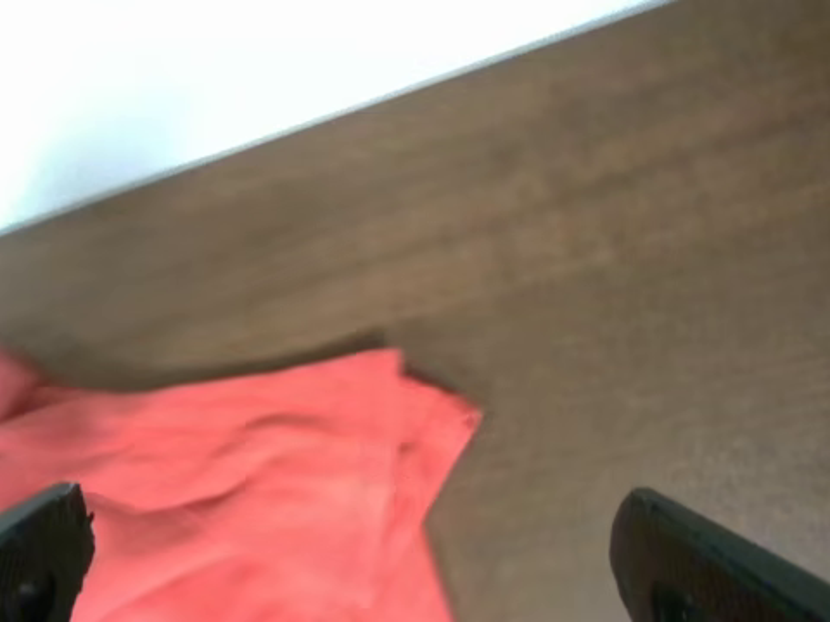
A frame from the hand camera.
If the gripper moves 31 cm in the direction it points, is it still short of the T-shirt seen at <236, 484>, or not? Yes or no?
No.
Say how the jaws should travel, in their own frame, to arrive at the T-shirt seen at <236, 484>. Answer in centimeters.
6.7 cm to the left, 15.2 cm down, 17.6 cm forward.
